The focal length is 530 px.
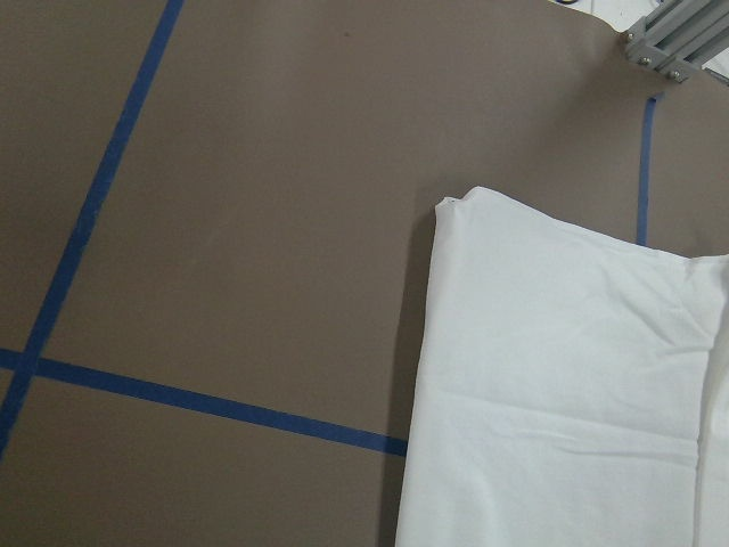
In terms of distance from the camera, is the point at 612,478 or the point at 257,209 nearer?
the point at 257,209

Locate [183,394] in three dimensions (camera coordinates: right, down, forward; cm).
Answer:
(-10.4, 6.8, 30.4)

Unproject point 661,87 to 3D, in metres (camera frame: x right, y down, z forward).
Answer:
(0.271, -0.174, 0.484)

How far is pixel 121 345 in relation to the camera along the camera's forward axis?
30.1 centimetres

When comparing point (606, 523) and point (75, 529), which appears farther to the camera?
point (606, 523)

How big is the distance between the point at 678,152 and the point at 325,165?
0.325 meters

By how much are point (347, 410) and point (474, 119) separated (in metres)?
0.243

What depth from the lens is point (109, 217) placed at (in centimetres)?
31.7

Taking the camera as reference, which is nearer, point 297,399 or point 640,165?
point 297,399

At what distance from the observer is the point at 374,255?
36.1cm

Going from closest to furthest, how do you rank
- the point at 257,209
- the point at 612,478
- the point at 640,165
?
the point at 257,209, the point at 612,478, the point at 640,165

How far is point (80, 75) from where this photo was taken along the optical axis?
13.13 inches

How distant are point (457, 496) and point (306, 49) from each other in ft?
1.060

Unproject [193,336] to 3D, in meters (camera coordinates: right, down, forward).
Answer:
(-0.102, 0.036, 0.313)

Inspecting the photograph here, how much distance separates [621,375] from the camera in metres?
0.395

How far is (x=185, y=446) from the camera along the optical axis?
0.977 ft

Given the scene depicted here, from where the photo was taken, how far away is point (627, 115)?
46.2 cm

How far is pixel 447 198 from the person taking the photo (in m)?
0.387

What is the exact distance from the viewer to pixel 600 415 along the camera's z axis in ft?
1.251

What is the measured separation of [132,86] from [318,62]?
0.129 m

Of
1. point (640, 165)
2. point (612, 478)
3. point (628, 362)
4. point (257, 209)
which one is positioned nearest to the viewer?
point (257, 209)

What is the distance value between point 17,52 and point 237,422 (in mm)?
264

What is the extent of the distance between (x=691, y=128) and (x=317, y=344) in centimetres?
40.3
